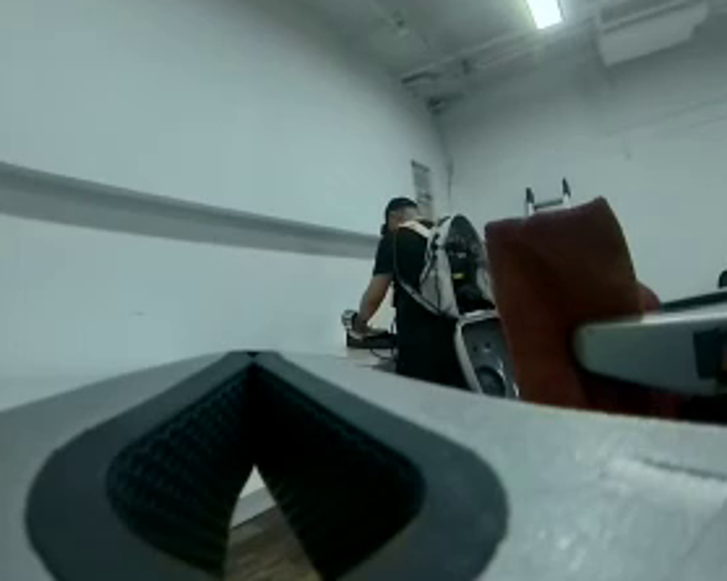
> Order the point at (467,251) and the point at (405,123) by distance to the camera: which is closest?
point at (467,251)
> Which is the more distant of the point at (556,399) and the point at (342,121)?
point at (342,121)
> how far away is the point at (74,269) from the camera in this shot
[feet] Number only.
3.9
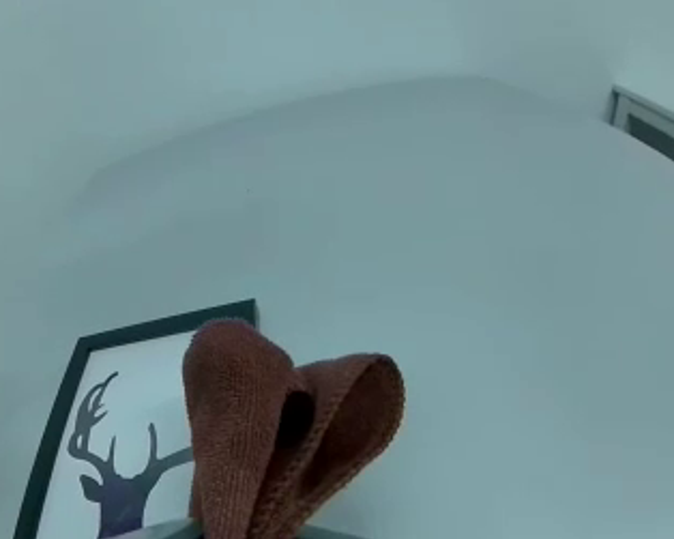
> Order the point at (136,368) and the point at (198,159) by distance to the camera: which is closest?
point at (136,368)
> Which is the more distant of the point at (503,117) and the point at (396,164)?
point at (503,117)
> how far away is the point at (50,213) from the camera in this shot
[feet] Number only.
2.2
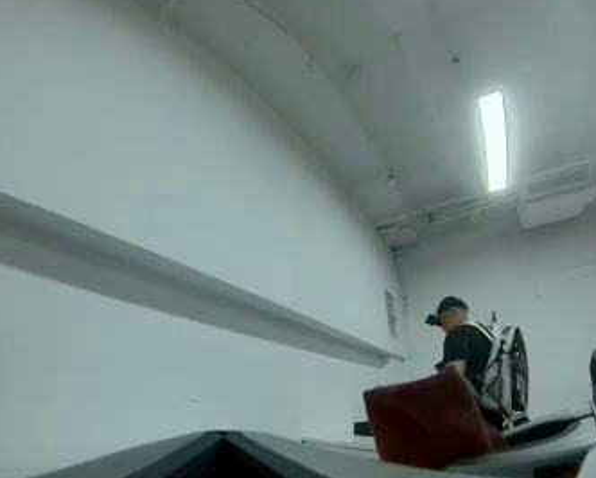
> Order the point at (63,103) and the point at (420,110) by distance to the camera: which is closest?
point at (63,103)
> Which is the more distant of the point at (167,135) and the point at (271,74)?
point at (271,74)
> how far away is the point at (404,126) from the camera in this shot
[feet] Number only.
8.7
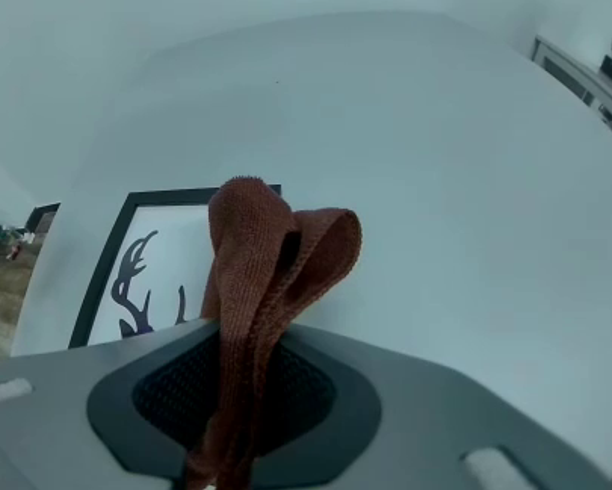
> Order the point at (141,310) and the point at (290,93) by distance to the camera: which is closest?
point at (141,310)
> Which is the more distant of the point at (377,58) and the point at (295,201)?
point at (377,58)
> how far away is the point at (55,56) from the camera in this shot
[feet] Number only.
1.0
